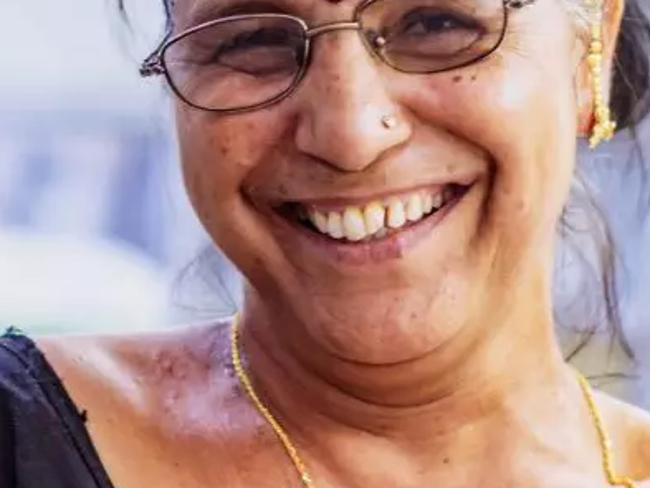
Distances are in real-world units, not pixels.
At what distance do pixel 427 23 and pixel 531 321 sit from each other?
0.25m

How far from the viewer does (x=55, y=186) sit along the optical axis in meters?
3.92

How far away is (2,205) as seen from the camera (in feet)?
12.9

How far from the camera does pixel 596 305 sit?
1485mm

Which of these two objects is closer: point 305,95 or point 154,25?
point 305,95

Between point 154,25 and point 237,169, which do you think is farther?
point 154,25

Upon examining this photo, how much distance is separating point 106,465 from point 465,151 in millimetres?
282

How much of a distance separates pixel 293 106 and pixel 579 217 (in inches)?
14.8

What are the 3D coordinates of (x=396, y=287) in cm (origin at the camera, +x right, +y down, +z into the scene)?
(4, 3, 112)

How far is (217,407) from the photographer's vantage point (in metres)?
1.18

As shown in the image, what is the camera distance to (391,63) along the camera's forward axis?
3.55ft

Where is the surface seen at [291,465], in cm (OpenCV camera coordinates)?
(-2, 14, 118)

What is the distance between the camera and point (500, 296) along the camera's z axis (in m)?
1.17

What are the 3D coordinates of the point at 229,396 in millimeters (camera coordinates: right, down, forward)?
(-62, 99, 1194)

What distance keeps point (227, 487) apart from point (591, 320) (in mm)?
467

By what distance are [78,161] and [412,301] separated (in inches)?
114

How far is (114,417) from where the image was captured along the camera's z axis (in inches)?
43.6

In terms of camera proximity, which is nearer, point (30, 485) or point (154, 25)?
point (30, 485)

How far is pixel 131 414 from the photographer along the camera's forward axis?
1.12 meters

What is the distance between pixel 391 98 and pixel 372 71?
2 centimetres

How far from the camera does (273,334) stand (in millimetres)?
1200
